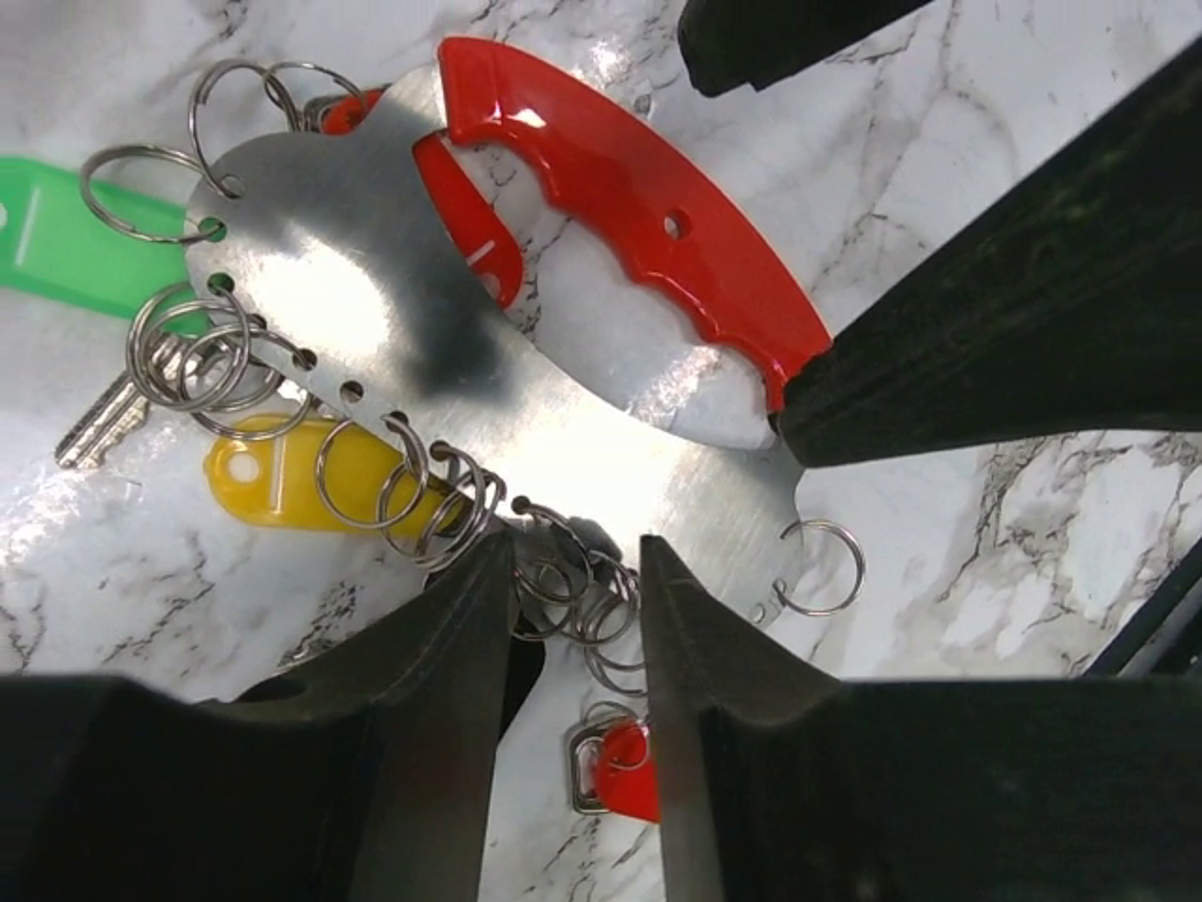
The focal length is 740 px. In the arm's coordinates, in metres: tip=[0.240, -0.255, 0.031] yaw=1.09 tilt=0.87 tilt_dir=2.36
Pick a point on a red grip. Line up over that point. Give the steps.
Red grip: pixel (607, 170)
Going straight down, the gripper lands at: (560, 544)
Offset right in the picture ~ 0.010 m
Offset up in the picture ~ 0.080 m
Picture right, in the arm's axes = (cos(yaw), sin(yaw)) = (cos(1.09), sin(1.09)) = (0.462, 0.887)
Picture up, in the arm's axes = (-sin(yaw), cos(yaw)) = (-0.887, 0.462)
Move = offset right * picture right + offset up * picture up = 0.010 * (0.462, 0.887) + 0.080 * (-0.887, 0.462) = (-0.066, 0.046) m
New position = tip + move = (0.240, -0.255) + (-0.066, 0.046) = (0.174, -0.209) m
Length of the move = sqrt((-0.066)**2 + 0.046**2) = 0.080 m
Lined up to begin with (within 0.02 m)? 0.080 >= 0.02, so no
